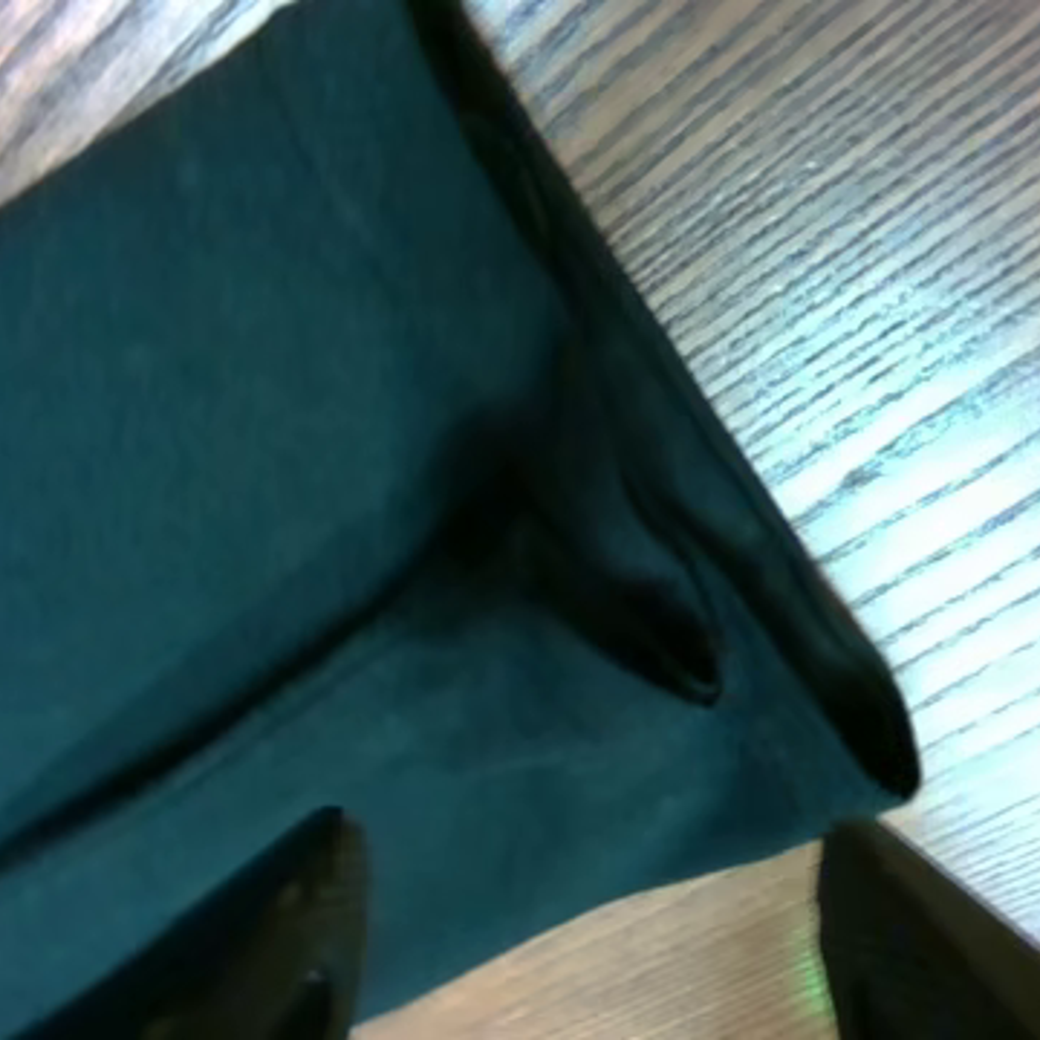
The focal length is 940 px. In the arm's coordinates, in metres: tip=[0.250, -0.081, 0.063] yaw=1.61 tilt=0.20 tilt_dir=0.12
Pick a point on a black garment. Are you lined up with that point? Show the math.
Black garment: at (241, 521)
Spot straight below the gripper: (584, 476)
Error right in the image ≈ -0.057 m
Error up in the image ≈ -0.010 m
Image right, in the arm's axes = (cos(yaw), sin(yaw)) = (cos(1.61), sin(1.61)) = (-0.039, 0.999)
Image up, in the arm's axes = (-sin(yaw), cos(yaw)) = (-0.999, -0.039)
Move = error right * image right + error up * image up = -0.057 * (-0.039, 0.999) + (-0.010) * (-0.999, -0.039) = (0.012, -0.057) m
Target = tip + move = (0.250, -0.081) + (0.012, -0.057) = (0.262, -0.138) m
Distance to move = sqrt(0.012^2 + (-0.057)^2) = 0.058 m
Lined up (within 0.02 m)? 0.058 >= 0.02, so no
